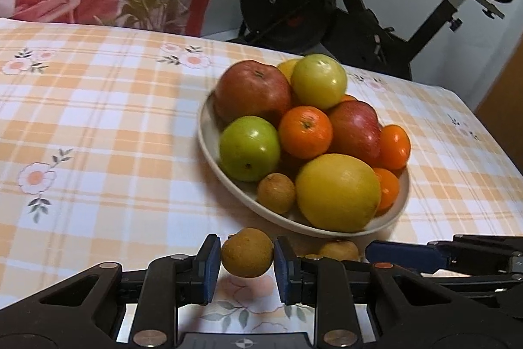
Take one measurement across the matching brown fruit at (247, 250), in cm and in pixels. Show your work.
True size ≈ 2.4 cm
Edges: (247, 227), (247, 278)
Size in pixels = 278 - 227 = 51 px
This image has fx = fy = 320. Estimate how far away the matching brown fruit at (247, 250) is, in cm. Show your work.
Distance = focal length · true size / size in pixels = 320 · 2.4 / 51 = 15.1 cm
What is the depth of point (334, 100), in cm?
25.4
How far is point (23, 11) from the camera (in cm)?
43.2
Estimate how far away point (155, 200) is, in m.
0.22
